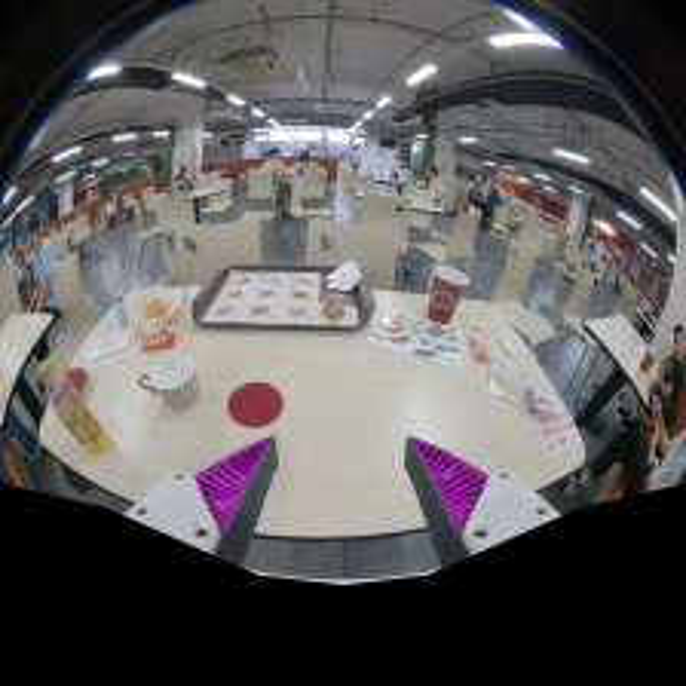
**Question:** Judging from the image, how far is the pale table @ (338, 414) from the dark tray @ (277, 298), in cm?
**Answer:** roughly 35.3cm

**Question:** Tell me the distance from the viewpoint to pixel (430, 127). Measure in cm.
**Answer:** roughly 442.8cm

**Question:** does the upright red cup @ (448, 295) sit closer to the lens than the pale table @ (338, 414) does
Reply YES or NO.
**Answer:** NO

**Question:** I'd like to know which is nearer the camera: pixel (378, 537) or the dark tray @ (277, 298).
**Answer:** pixel (378, 537)

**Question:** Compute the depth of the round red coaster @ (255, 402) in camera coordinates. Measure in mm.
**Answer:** roughly 398mm

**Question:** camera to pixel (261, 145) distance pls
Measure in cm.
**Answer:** roughly 516.9cm

